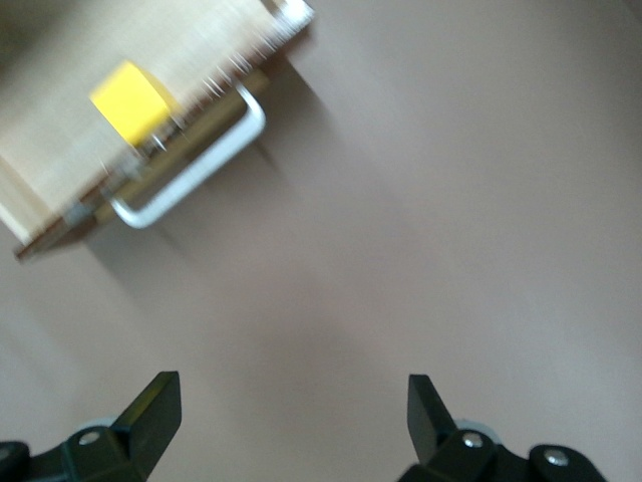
What is the two-direction offset between the gripper axis and the drawer @ <191, 141>?
Answer:
left 0.110 m and up 0.130 m
How far must I push the gripper forward so the fingertips line up with the drawer @ <191, 141>?
Answer:
0.213 m
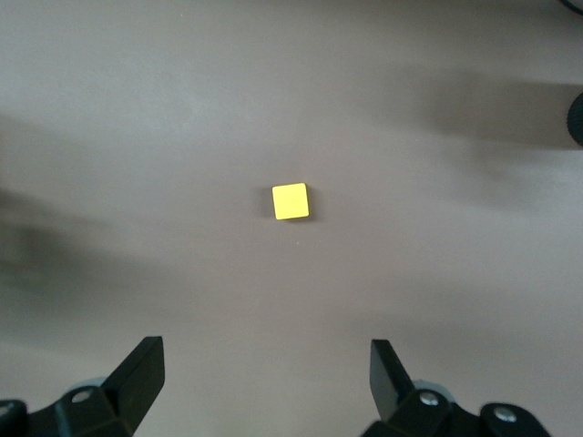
What is the two-direction offset between the gripper axis and the block?
Answer:
right 0.012 m and up 0.044 m
How far must I push the gripper forward so the fingertips line up with the block?
Answer:
0.376 m
